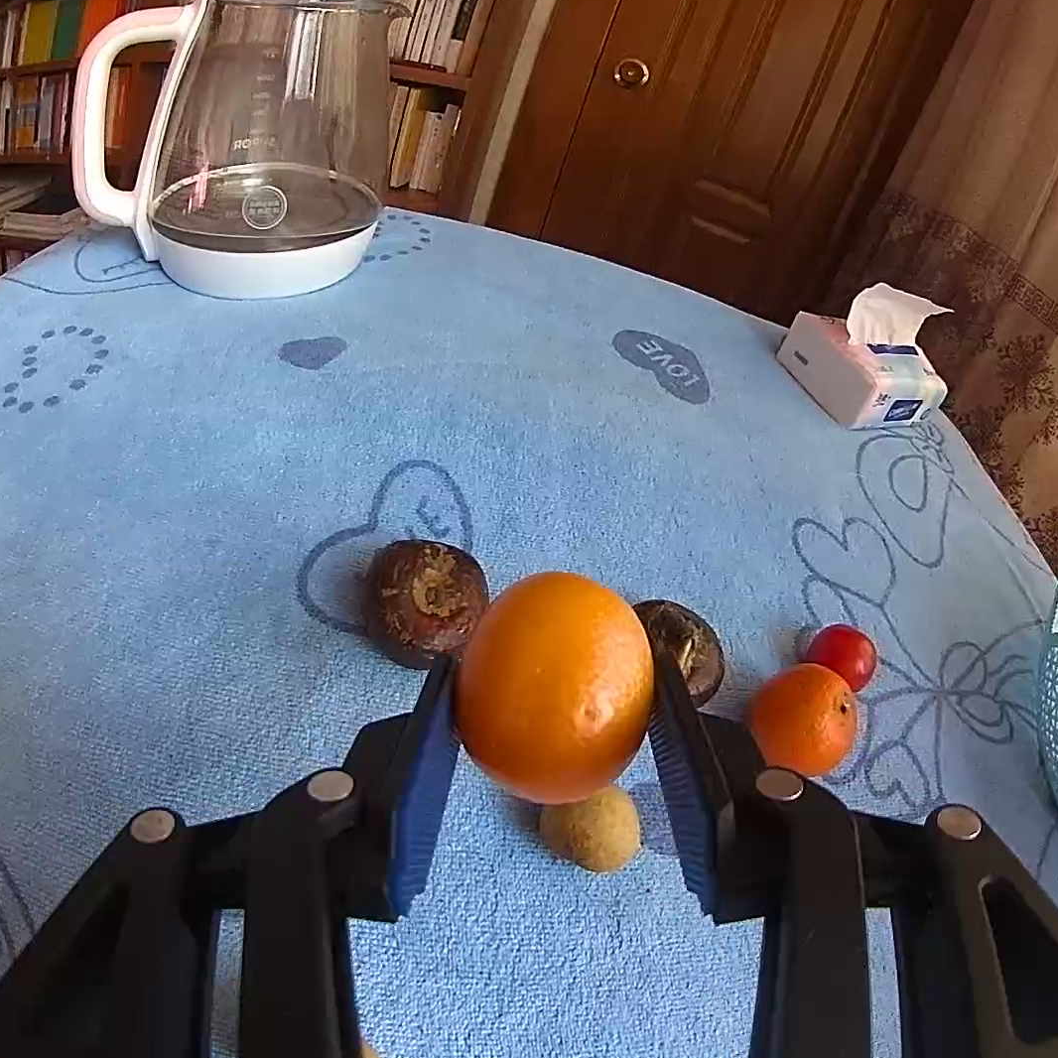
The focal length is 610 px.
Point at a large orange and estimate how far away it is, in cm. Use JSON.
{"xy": [558, 666], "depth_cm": 9.9}
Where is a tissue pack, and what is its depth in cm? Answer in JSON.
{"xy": [866, 384], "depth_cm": 38.1}
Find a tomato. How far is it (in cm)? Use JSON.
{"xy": [839, 648], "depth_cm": 21.5}
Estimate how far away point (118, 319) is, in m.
0.239
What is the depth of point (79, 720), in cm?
12.5
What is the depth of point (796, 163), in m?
1.123
